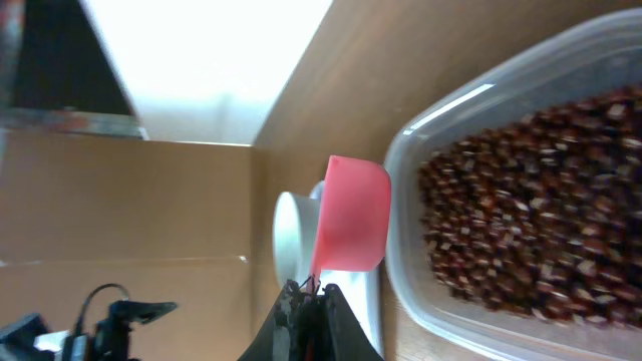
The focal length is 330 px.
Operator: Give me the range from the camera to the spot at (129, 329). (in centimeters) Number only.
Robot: 47.2
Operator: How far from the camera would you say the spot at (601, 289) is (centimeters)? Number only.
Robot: 12.4
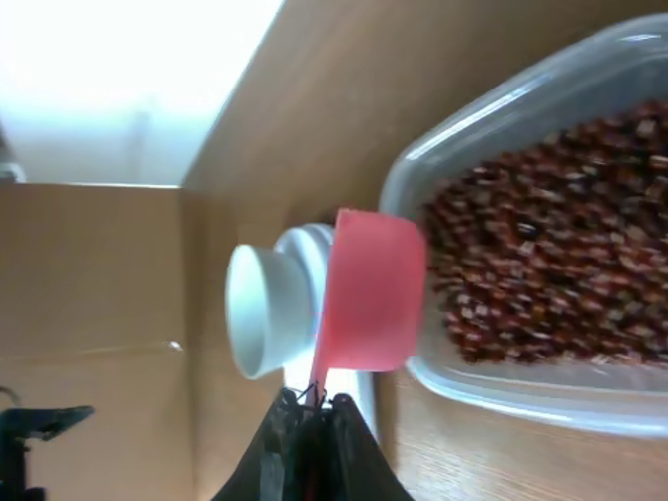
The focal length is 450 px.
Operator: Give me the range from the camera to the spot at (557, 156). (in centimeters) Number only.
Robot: 18.5
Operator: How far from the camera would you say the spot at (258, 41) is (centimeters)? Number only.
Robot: 62.5
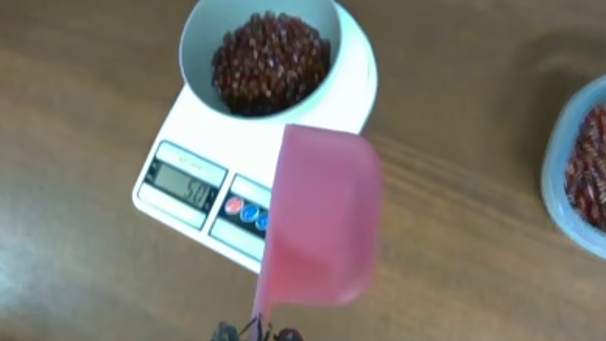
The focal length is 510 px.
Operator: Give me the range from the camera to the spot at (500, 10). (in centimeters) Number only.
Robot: 42.8
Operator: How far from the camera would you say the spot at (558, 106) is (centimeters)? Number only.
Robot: 40.1
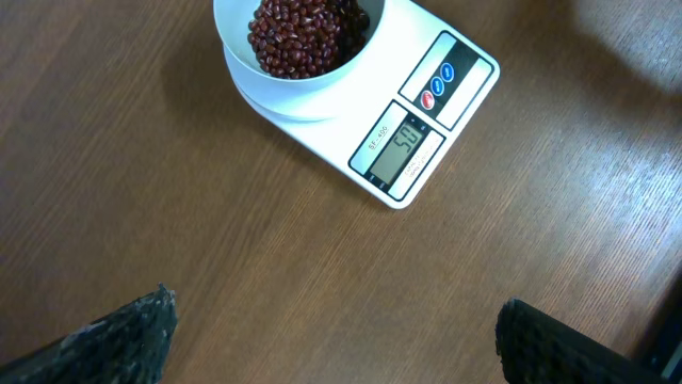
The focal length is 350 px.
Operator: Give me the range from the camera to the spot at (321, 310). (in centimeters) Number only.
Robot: 30.2
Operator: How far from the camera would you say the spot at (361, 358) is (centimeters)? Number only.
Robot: 29.6
